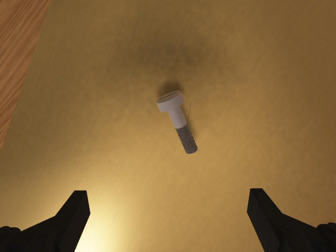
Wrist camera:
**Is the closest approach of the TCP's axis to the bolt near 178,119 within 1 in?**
Yes.

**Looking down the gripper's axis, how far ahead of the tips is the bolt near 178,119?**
3.7 in.

